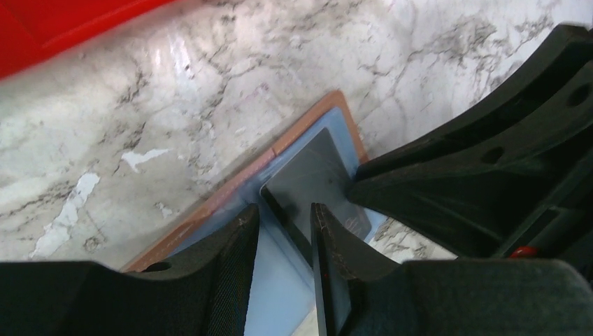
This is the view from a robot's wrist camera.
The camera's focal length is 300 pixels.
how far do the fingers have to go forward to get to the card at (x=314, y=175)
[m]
It's 0.031m.

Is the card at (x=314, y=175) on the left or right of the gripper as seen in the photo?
Confirmed: right.

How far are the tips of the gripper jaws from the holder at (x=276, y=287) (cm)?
5.3cm away.

